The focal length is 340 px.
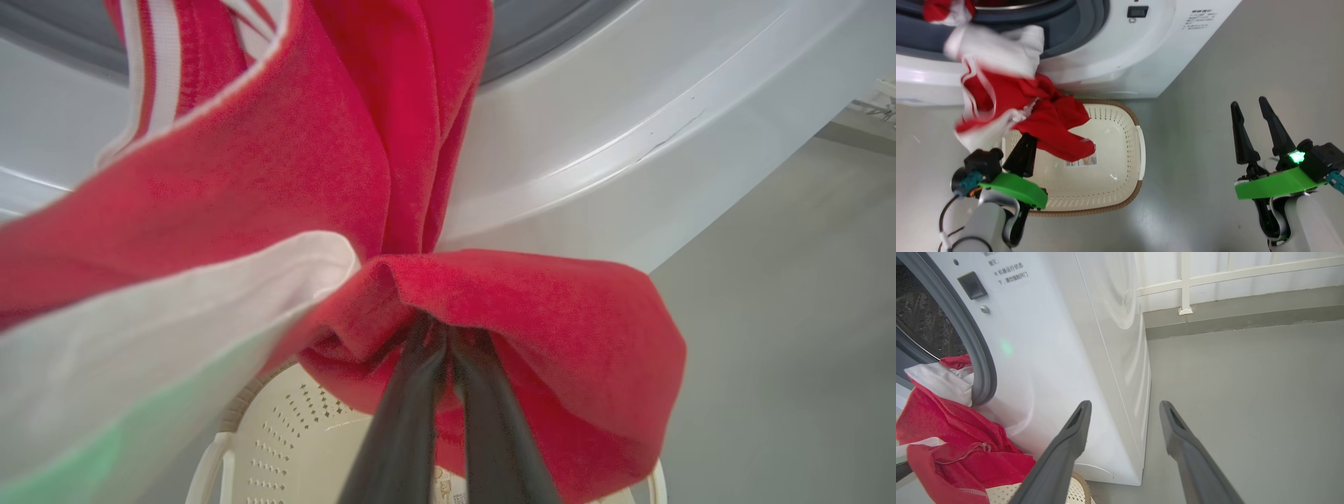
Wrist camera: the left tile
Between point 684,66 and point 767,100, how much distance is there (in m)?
0.06

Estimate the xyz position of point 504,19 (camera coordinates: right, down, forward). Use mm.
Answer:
(22, -102, 133)

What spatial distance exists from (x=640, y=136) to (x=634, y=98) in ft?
0.07

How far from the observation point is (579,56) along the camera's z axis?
0.15m

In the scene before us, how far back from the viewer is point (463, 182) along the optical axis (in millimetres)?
200

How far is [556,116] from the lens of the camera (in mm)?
178

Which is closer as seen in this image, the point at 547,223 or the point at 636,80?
the point at 636,80

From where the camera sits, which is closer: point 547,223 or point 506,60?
point 506,60

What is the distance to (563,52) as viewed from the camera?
0.15 meters

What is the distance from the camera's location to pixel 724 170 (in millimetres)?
210

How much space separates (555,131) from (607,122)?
0.091 feet

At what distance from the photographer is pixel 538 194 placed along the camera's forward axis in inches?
7.99

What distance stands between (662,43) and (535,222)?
10.5 cm

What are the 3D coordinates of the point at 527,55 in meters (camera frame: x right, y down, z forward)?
(0.035, -0.098, 0.150)

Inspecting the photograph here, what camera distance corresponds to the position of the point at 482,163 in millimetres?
192

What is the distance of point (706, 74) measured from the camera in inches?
6.35

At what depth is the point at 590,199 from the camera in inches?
7.99

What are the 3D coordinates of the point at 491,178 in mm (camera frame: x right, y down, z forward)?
(25, -56, 201)

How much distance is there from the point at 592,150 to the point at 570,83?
1.60 inches
